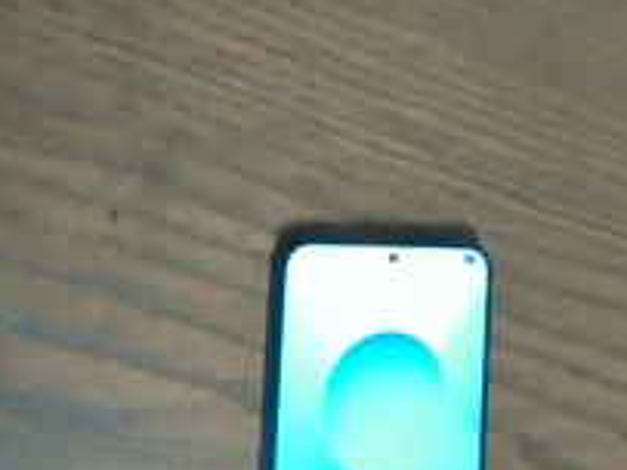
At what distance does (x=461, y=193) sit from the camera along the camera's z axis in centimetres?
33.3

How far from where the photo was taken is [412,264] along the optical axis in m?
0.314

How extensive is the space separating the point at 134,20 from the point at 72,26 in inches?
0.67

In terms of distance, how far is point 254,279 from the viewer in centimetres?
30.2

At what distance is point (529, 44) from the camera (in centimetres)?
34.3

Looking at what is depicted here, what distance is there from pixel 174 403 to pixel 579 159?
0.165 metres

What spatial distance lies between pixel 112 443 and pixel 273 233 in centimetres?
7.2

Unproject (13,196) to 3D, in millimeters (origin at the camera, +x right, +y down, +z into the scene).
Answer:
(-77, -11, 271)

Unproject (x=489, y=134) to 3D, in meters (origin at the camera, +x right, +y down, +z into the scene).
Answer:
(0.061, -0.034, 0.337)

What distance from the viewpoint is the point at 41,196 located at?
0.899 ft

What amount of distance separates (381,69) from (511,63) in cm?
5.2

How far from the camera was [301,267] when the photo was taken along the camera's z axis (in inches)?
11.83

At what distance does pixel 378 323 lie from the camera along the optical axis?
31.0cm

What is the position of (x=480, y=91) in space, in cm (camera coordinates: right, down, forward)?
(5.7, -4.9, 33.5)

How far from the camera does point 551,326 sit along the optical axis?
0.351m

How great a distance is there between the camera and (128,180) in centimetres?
28.4

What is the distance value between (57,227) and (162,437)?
0.215 feet
